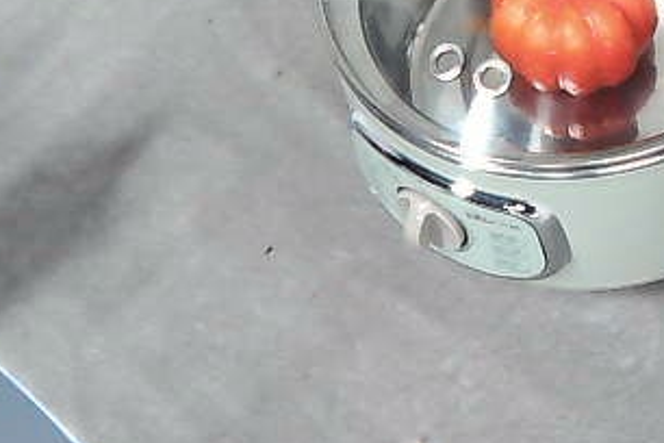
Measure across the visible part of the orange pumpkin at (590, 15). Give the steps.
Actual span ≈ 7.7 cm
Opposite edges: (492, 27), (654, 8)
Span in pixels = √((654 - 492)² + (27 - 8)²) = 163 px
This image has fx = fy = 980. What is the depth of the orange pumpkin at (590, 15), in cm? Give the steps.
Distance from the camera = focal length × actual span / span in pixels = 980 × 7.7 / 163 = 46.3 cm
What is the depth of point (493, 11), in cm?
48.8
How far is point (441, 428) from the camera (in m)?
0.506
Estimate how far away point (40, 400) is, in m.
0.564
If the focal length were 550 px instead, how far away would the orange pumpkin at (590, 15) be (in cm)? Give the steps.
Distance from the camera = focal length × actual span / span in pixels = 550 × 7.7 / 163 = 26.0 cm
